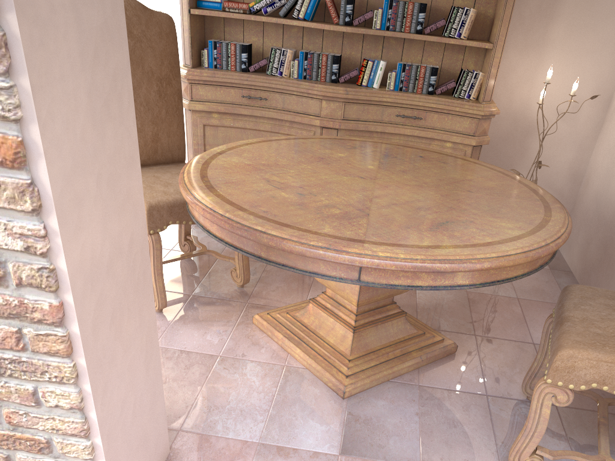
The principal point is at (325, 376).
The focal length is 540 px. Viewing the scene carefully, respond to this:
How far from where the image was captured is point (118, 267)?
1283 millimetres

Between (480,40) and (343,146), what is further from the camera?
(480,40)

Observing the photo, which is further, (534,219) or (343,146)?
(343,146)

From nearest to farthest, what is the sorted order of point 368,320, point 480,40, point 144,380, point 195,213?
point 144,380
point 195,213
point 368,320
point 480,40

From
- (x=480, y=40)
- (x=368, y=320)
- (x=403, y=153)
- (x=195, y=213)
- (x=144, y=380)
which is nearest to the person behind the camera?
(x=144, y=380)

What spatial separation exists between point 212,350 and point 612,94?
2.86 meters

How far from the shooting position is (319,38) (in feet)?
10.7

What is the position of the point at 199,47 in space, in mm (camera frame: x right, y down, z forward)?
(-757, -1961, 3251)

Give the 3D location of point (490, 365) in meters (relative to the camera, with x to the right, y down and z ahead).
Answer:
(0.76, -0.05, 2.50)

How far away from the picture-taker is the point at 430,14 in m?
3.11

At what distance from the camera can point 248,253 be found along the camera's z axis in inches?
67.5

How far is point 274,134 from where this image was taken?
3.39m

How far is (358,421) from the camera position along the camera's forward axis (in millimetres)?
2096

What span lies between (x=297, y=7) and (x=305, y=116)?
552mm

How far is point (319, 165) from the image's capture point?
226cm

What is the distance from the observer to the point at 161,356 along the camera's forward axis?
2.33m

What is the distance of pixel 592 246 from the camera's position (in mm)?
3242

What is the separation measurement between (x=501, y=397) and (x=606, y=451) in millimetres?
517

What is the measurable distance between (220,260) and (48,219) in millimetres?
2179

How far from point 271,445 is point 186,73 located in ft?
7.98

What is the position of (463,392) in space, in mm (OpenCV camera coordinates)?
(584, 70, 2315)

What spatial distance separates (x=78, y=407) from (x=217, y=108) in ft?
8.69

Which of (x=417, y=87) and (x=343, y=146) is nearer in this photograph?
(x=343, y=146)
